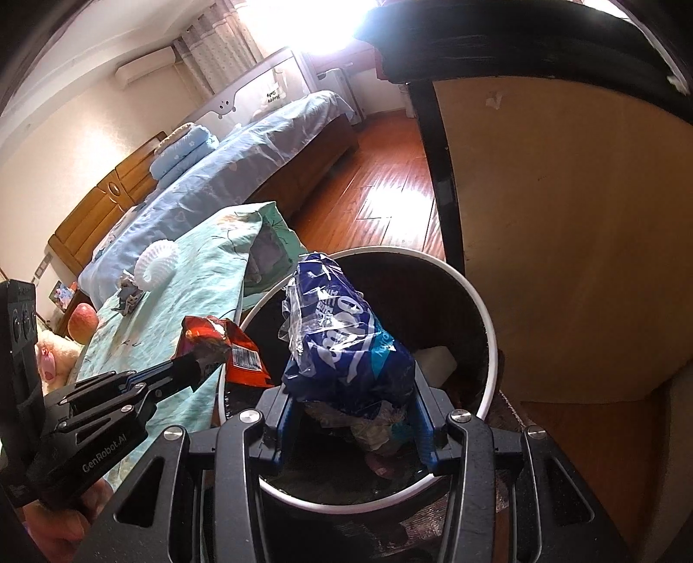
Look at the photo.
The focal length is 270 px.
What depth does the camera see pixel (198,464) at?
A) 2.4 inches
B) 4.4 inches
=> A)
Checking: how far is pixel (135,377) from my camera right now?
A) 8.6 inches
B) 4.9 inches
=> B)
Depth-wise, pixel (337,260) or pixel (319,195): which comes first?
A) pixel (319,195)
B) pixel (337,260)
=> B)
